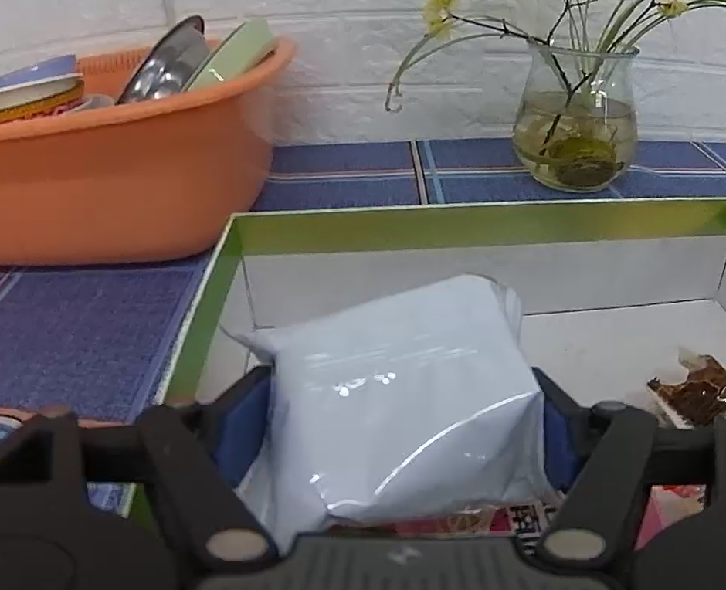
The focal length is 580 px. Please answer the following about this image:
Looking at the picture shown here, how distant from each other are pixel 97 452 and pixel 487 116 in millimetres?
544

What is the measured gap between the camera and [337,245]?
28.2 cm

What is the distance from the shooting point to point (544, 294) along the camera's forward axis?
29.8 cm

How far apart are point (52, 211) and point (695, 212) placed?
0.392m

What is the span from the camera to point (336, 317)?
0.485 ft

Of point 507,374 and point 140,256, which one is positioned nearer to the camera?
point 507,374

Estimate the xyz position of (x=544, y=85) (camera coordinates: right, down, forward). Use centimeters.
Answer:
(14.8, -17.0, 43.2)

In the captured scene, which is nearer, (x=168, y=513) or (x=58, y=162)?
(x=168, y=513)

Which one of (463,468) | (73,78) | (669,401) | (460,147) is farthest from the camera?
(460,147)

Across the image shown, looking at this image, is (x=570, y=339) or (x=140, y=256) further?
(x=140, y=256)

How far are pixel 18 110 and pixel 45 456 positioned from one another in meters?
0.399

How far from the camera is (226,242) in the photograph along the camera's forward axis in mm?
257

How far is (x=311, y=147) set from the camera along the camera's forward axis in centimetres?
56.4

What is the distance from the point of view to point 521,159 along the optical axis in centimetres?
46.4

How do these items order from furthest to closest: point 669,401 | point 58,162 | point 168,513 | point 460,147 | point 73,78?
point 460,147
point 73,78
point 58,162
point 669,401
point 168,513

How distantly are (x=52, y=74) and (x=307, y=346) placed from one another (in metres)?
0.410

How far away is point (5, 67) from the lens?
20.79 inches

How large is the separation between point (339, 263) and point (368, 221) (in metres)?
0.027

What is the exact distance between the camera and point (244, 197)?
1.310ft

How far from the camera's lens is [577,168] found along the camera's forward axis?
0.440 metres

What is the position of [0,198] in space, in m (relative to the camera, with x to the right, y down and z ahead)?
(-0.248, -0.059, 0.332)

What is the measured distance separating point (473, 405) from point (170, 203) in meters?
0.277

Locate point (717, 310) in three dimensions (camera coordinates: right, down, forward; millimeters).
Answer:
(208, 14, 294)
